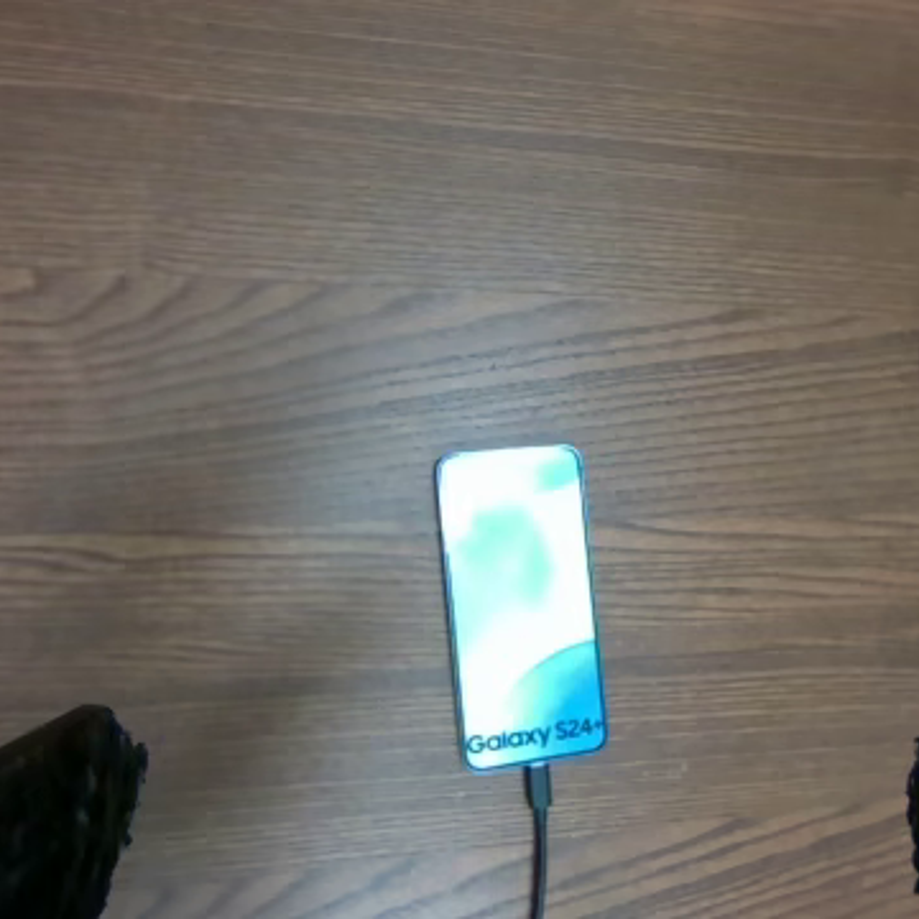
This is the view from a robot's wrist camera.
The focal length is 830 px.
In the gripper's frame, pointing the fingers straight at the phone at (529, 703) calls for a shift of 0.3 cm left and 22.1 cm down.
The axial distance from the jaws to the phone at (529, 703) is 25.1 cm.
